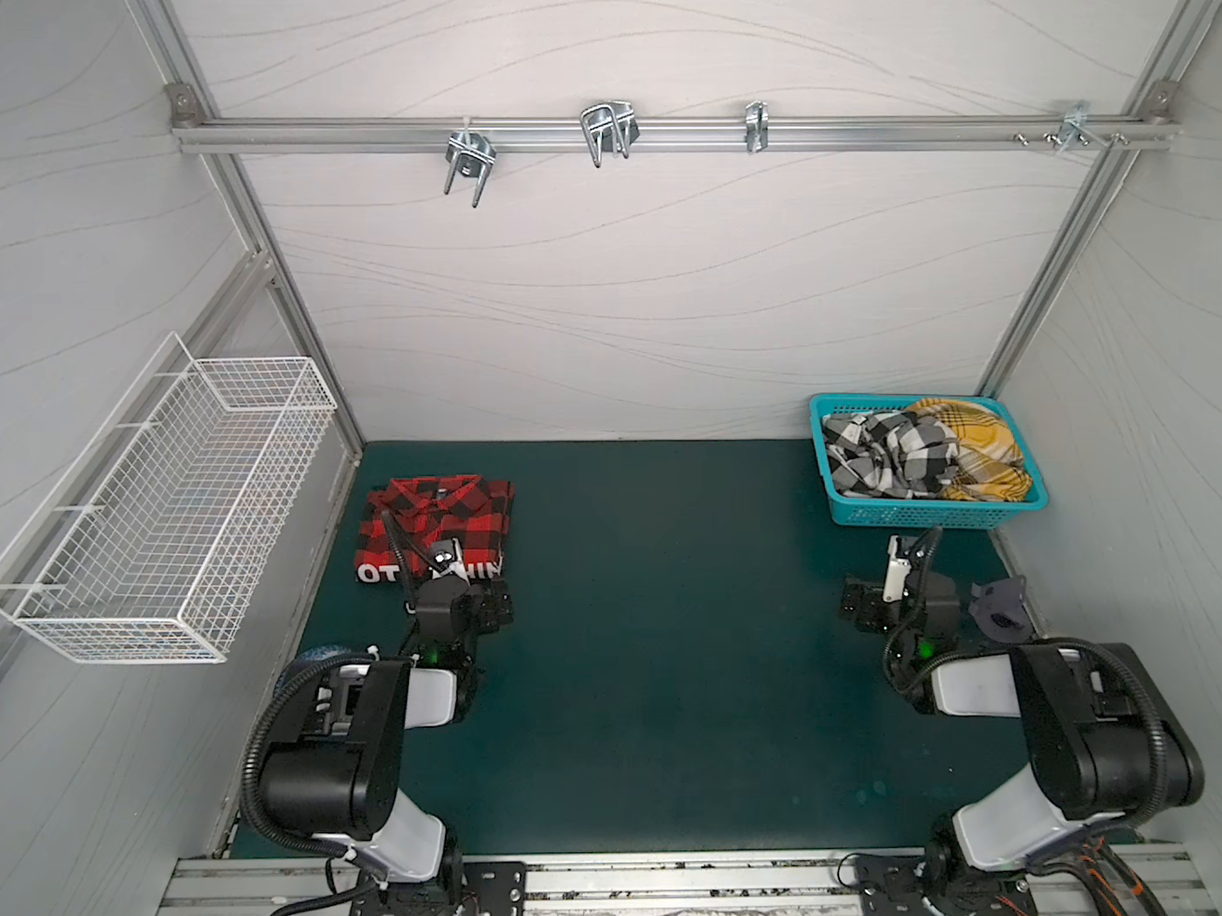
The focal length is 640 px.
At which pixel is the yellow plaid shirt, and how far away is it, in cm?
(990, 465), 106.9 cm
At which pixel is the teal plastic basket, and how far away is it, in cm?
(937, 461), 104.4 cm
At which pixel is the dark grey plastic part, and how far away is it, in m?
(1005, 593), 0.979 m
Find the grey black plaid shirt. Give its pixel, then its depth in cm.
(904, 454), 109.1 cm
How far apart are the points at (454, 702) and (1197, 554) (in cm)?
88.3
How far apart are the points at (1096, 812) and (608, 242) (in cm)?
87.8
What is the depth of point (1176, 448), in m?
0.795
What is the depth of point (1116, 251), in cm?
89.7
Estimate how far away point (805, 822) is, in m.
0.820
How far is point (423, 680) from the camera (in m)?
0.620
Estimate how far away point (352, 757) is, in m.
0.464
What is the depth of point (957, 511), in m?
1.052
